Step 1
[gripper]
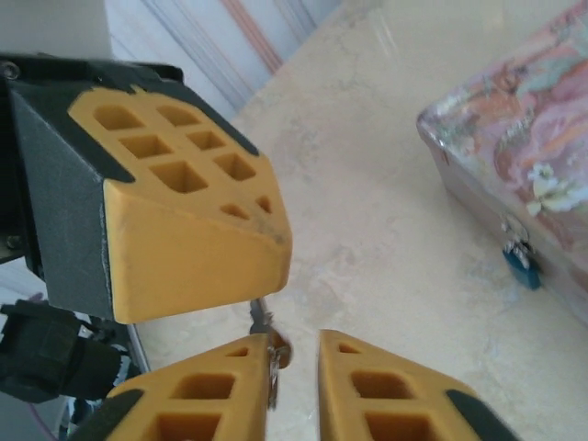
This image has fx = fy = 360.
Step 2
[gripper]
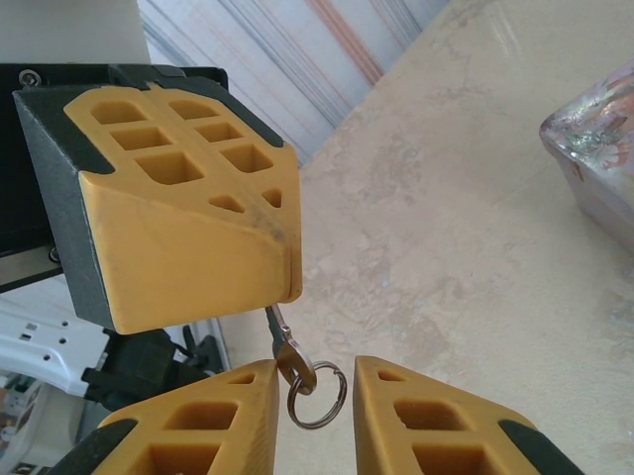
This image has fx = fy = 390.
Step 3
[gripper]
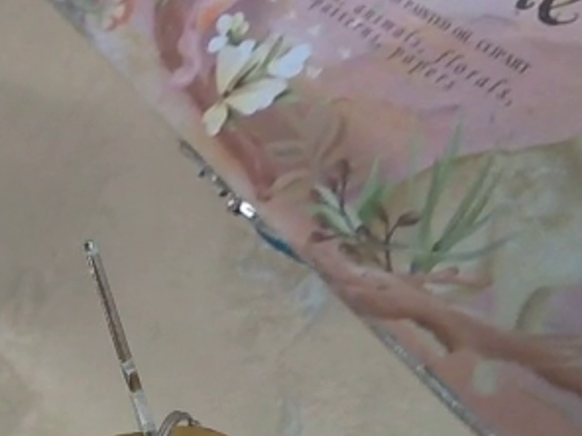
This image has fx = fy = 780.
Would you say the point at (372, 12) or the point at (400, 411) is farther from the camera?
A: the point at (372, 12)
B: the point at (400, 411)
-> B
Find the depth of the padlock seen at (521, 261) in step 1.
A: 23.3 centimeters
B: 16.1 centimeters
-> A
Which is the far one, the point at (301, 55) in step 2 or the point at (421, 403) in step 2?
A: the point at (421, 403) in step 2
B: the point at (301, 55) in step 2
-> B
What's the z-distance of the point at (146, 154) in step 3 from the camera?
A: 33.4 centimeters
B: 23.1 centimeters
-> A
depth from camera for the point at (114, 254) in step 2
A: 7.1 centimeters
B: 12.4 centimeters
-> A
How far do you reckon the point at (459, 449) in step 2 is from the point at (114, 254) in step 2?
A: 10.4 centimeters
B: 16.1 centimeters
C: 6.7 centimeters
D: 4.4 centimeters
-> C
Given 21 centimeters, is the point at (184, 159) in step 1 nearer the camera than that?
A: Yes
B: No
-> A
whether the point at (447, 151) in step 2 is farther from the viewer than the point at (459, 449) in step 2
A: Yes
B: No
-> A
